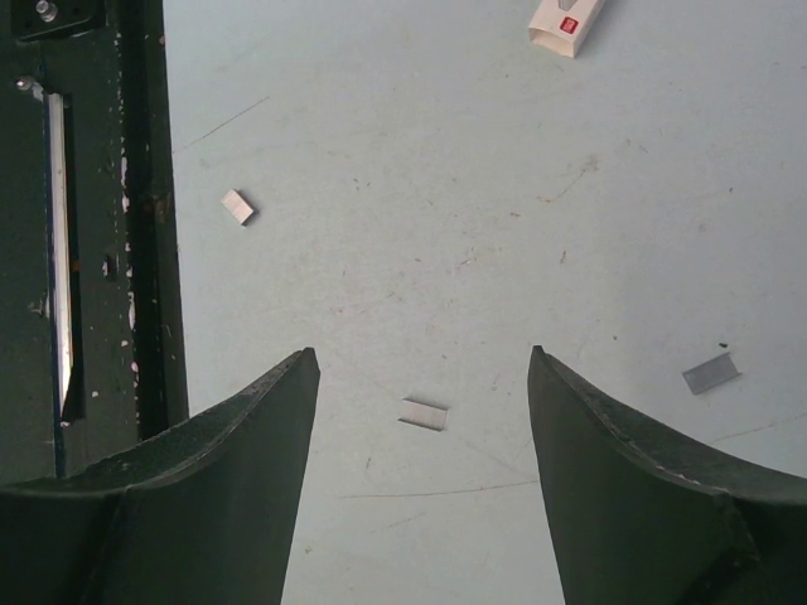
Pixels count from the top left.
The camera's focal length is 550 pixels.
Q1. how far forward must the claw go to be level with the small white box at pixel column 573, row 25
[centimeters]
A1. 23.4 centimeters

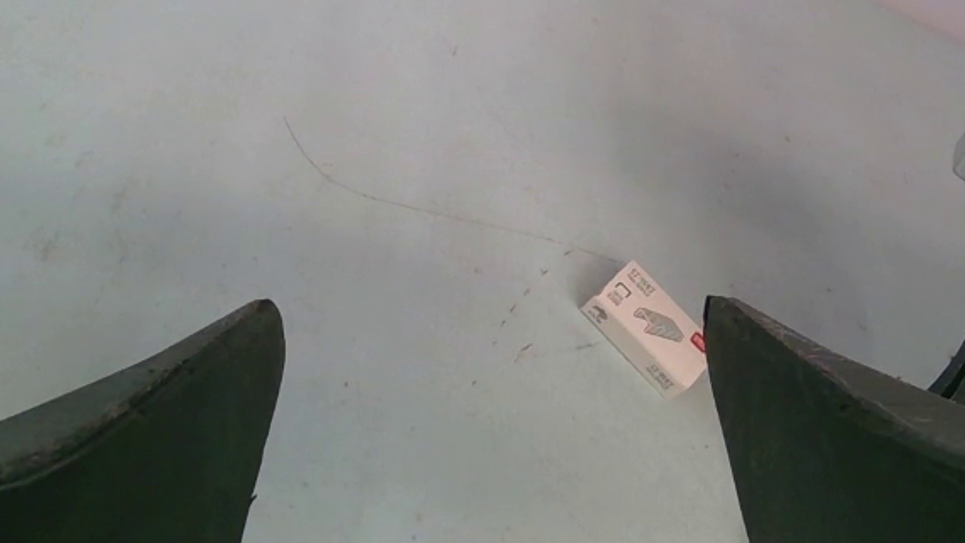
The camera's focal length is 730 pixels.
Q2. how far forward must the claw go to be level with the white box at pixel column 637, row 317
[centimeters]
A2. 8.6 centimeters

